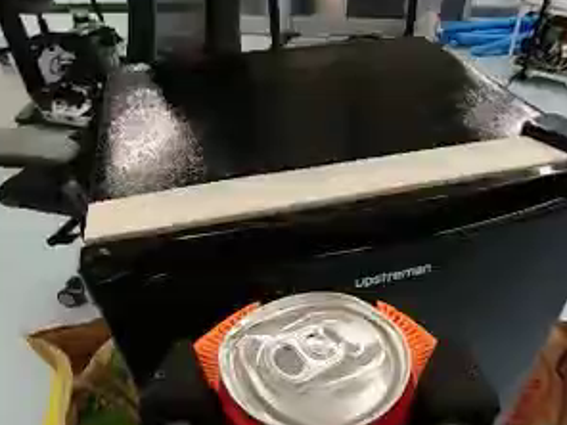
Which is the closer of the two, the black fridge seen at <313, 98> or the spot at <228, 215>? Pretty sure it's the spot at <228, 215>.
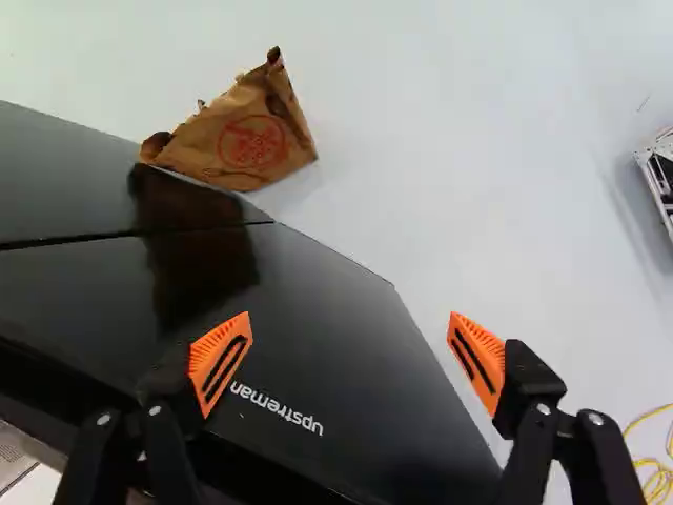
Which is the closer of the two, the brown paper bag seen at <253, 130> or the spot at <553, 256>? Pretty sure it's the brown paper bag seen at <253, 130>.
